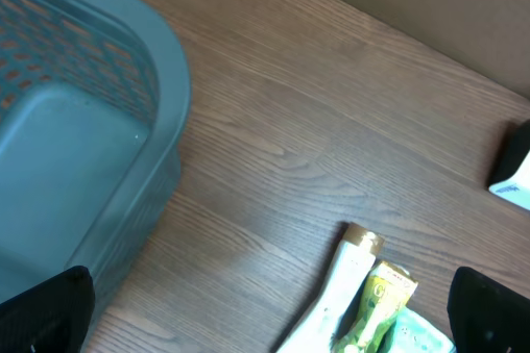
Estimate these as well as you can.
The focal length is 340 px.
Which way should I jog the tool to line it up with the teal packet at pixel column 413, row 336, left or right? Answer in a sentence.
To line up with the teal packet at pixel column 413, row 336, the gripper must shift right.
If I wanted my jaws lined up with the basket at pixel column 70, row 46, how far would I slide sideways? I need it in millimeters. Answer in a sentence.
To be in line with the basket at pixel column 70, row 46, the fingertips should slide 170 millimeters left.
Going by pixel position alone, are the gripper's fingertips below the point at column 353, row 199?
Yes.
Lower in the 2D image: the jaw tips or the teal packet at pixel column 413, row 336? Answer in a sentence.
In the 2D image, the teal packet at pixel column 413, row 336 appears lower than the jaw tips.
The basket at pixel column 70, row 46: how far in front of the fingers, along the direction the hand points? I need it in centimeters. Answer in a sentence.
To be level with the basket at pixel column 70, row 46, the gripper must still advance 23.8 centimeters.
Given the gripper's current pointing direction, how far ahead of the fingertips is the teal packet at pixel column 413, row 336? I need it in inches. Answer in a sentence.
To be level with the teal packet at pixel column 413, row 336, the gripper must still advance 8.5 inches.
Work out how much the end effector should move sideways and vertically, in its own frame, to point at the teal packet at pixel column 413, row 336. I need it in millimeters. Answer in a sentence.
To line the gripper up with the teal packet at pixel column 413, row 336 in its own frame, it should move 188 millimeters right and 308 millimeters down.
